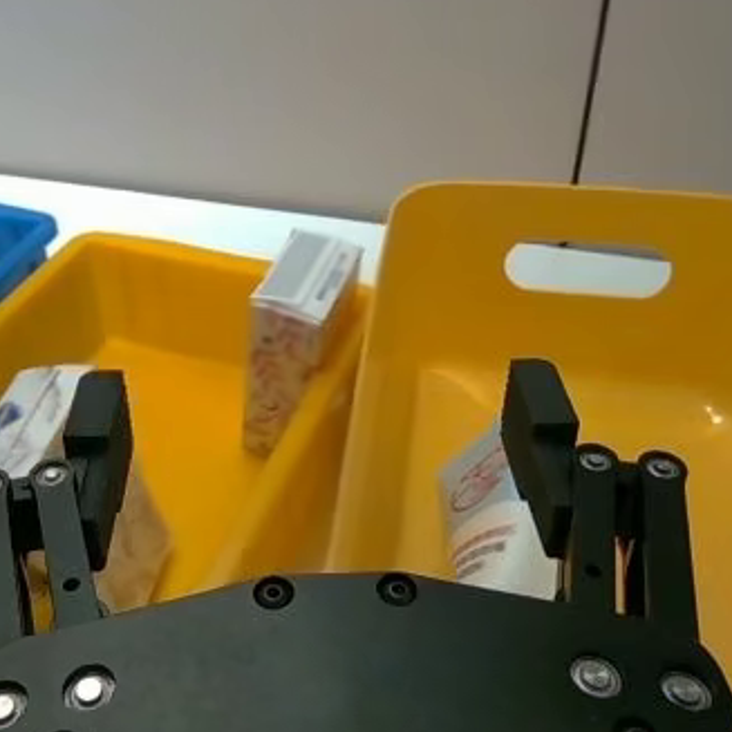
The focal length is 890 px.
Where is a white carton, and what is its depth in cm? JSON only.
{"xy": [305, 292], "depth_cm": 38.3}
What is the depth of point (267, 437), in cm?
42.7
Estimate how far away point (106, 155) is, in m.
0.686
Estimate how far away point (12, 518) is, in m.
0.150
